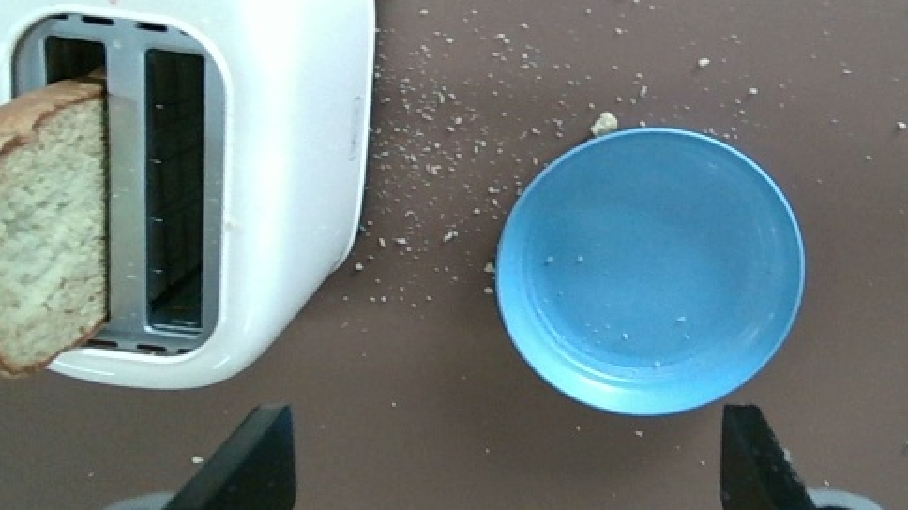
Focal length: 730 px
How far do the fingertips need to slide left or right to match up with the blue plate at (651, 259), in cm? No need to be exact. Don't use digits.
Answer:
right seven centimetres
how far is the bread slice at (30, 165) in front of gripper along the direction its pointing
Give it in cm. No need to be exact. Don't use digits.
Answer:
eleven centimetres
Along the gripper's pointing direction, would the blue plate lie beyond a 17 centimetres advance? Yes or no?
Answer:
yes
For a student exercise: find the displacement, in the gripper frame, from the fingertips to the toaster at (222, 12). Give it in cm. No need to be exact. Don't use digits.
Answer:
left twelve centimetres, then up ten centimetres, then forward fourteen centimetres
